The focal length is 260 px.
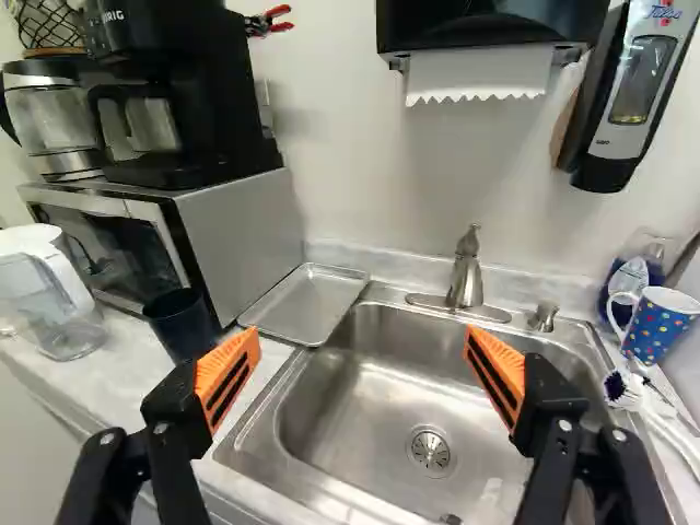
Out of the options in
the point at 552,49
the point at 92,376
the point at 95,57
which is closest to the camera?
the point at 552,49

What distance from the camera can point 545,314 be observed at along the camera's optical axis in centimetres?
56.9

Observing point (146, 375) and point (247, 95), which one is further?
point (247, 95)

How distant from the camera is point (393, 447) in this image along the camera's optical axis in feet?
1.900

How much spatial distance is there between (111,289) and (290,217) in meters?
0.478

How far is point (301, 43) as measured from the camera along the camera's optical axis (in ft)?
1.933

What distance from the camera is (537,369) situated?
0.127m

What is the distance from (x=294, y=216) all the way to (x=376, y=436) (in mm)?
630

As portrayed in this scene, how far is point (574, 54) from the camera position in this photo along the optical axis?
0.367 metres

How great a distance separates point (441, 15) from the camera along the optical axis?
335mm

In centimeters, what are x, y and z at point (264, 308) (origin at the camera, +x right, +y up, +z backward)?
(-24.2, -8.8, -65.8)

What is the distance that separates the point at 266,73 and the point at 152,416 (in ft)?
2.612

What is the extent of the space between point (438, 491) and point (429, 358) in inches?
10.54

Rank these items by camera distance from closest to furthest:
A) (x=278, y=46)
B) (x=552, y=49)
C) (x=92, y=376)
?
(x=552, y=49) → (x=92, y=376) → (x=278, y=46)

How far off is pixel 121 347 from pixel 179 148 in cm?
45.7

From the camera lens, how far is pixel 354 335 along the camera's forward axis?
71.2cm

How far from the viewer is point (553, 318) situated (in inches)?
24.38

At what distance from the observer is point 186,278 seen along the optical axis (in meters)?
0.483

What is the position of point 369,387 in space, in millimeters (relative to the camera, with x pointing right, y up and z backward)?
(23, -299, -686)

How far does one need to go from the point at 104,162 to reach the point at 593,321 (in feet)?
3.929

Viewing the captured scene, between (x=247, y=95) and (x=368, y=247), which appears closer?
(x=247, y=95)

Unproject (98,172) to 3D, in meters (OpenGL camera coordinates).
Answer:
(-0.610, 0.237, -0.595)

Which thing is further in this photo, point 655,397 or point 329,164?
point 329,164
